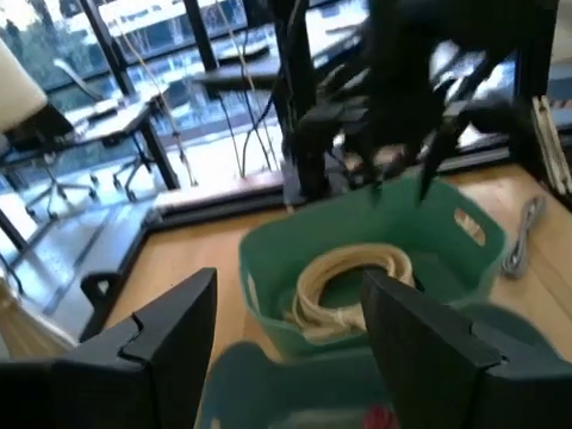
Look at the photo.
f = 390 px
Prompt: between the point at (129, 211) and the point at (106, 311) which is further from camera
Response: The point at (129, 211)

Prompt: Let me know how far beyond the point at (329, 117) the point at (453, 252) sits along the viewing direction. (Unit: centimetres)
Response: 9.9 cm

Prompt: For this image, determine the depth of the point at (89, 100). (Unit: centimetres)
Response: 308.9 cm

